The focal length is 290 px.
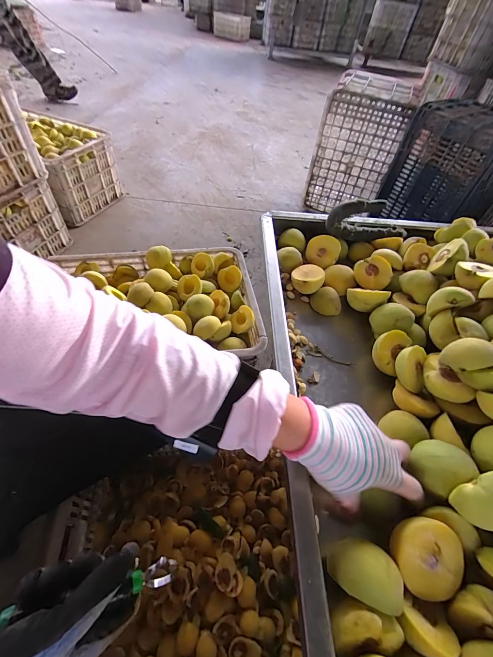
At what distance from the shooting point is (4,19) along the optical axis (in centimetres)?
172.1

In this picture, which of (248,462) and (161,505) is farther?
(248,462)

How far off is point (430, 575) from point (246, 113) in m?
2.88

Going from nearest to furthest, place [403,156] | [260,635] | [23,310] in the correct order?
[23,310] < [260,635] < [403,156]

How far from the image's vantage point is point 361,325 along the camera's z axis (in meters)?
0.50

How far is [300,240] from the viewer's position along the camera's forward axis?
585 millimetres

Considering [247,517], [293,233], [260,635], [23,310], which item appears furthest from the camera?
[293,233]

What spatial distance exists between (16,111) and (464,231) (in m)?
1.18

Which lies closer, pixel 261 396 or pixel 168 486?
pixel 261 396

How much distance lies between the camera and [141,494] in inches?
20.85

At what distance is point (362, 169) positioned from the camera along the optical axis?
1.26 meters

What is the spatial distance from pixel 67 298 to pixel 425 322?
49.4cm

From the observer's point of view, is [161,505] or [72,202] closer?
[161,505]

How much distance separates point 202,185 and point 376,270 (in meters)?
1.37

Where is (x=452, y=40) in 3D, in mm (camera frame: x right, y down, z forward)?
(896, -1252, 1259)

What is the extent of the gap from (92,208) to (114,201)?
130 millimetres

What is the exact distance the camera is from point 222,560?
0.44 metres

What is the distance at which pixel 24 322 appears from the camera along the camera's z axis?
181 mm

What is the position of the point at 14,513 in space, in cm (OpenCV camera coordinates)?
(-25.5, 20.4, 31.9)

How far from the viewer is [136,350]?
0.23 m

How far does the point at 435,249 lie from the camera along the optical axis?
1.826ft

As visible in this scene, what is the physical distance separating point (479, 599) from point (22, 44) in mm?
3038

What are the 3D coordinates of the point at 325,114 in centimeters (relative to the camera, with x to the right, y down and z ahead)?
(31.6, -86.1, 116.3)
